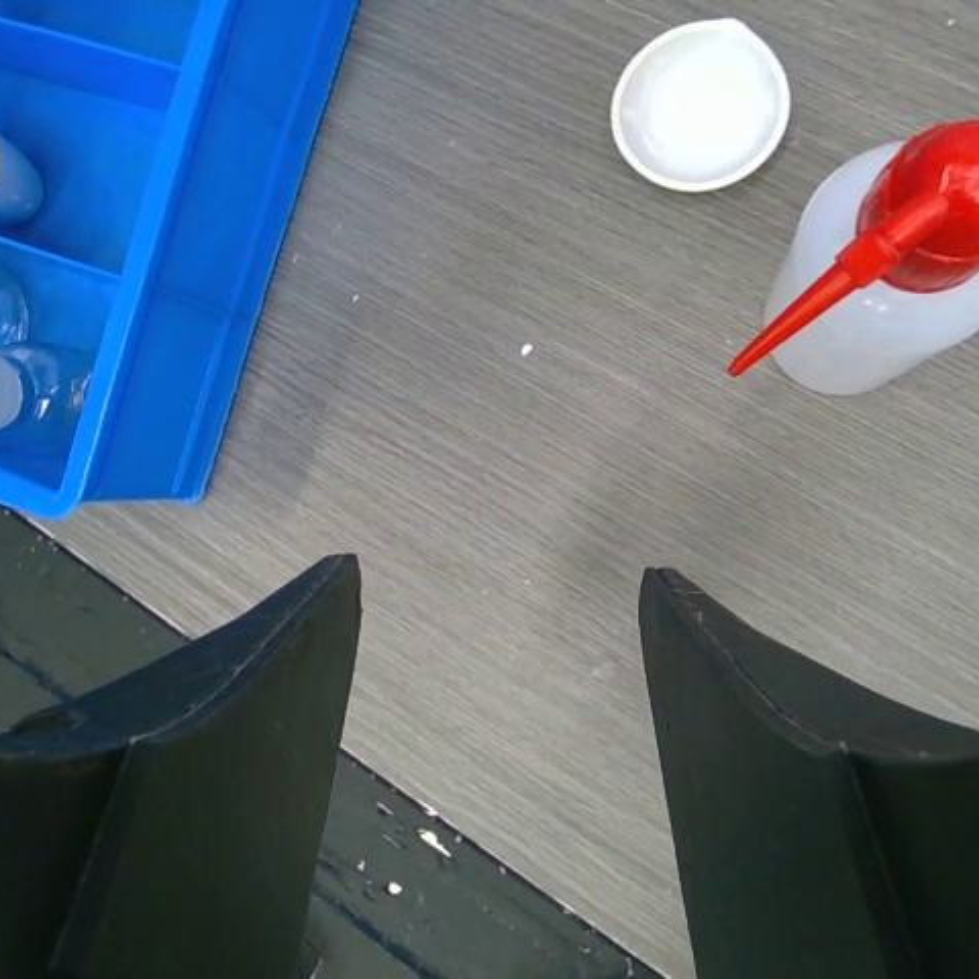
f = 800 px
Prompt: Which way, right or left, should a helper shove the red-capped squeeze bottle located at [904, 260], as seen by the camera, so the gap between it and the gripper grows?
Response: Right.

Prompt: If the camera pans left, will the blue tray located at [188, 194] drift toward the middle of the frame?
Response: Yes.

